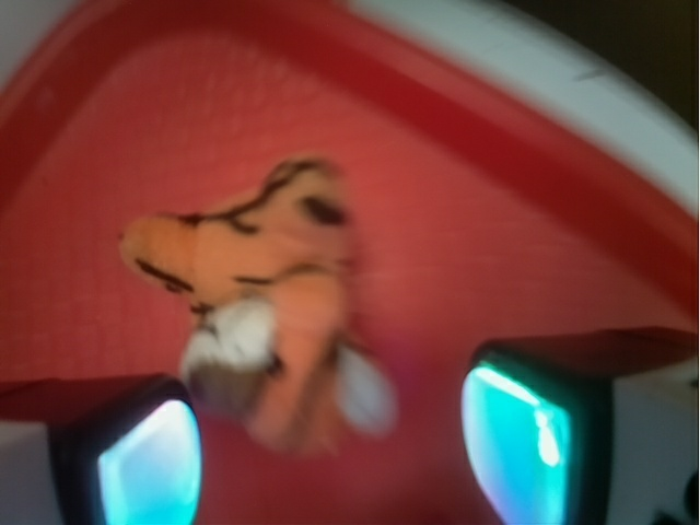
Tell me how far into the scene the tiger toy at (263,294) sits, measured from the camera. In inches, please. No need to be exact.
approximately 3 in
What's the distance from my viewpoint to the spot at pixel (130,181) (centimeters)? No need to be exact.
approximately 11 cm
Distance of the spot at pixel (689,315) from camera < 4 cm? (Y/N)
N
